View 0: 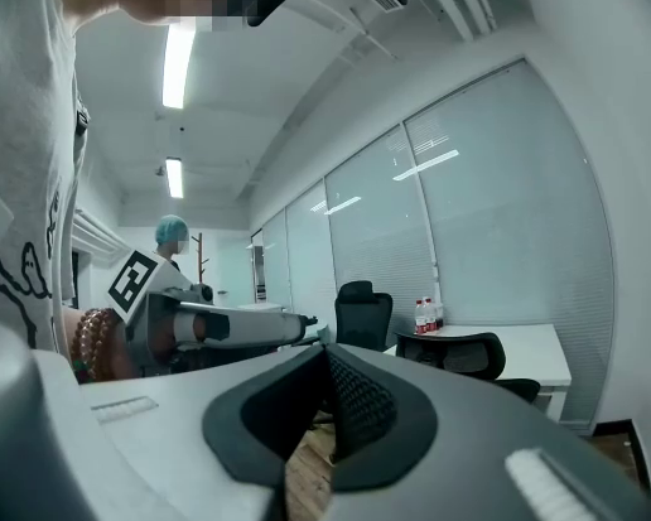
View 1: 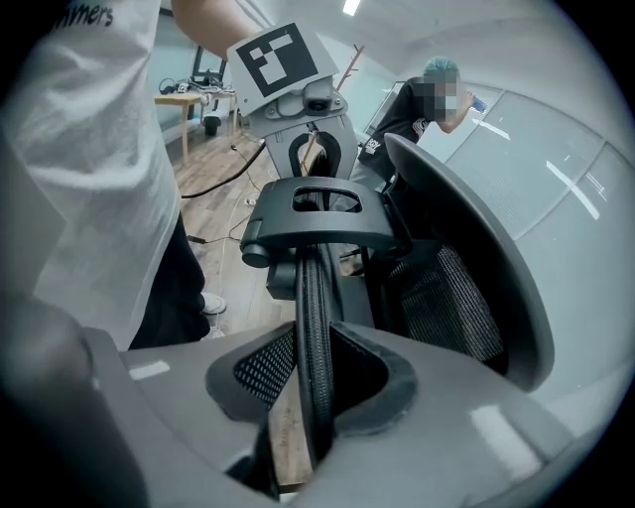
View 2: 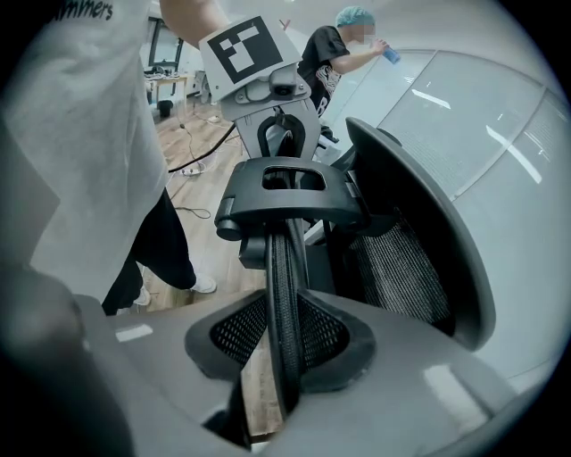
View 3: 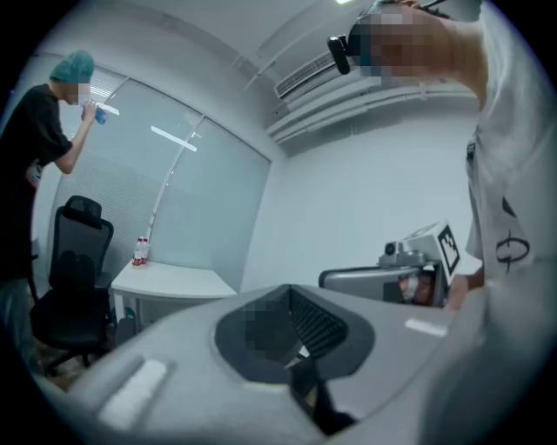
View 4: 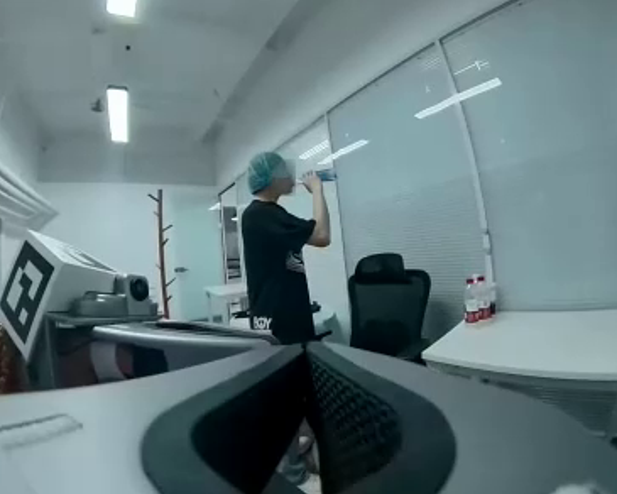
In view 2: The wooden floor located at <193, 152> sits 131.2 cm from the camera.
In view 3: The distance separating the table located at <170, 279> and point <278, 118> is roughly 243.0 cm.
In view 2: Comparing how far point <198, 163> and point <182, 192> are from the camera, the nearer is point <182, 192>.
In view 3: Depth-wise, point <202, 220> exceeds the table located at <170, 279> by 49.3 cm.
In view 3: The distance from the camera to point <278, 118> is 177.7 cm.
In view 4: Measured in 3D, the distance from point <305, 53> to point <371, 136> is 129.3 cm.
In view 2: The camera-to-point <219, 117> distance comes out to 200.5 cm.
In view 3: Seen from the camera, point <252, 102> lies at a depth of 148.8 cm.
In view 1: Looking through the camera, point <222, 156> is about 152.7 cm away.
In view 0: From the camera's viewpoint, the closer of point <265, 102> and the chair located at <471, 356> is the chair located at <471, 356>.
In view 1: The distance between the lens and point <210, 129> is 161.5 cm.
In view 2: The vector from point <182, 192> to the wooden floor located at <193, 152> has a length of 67.7 cm.
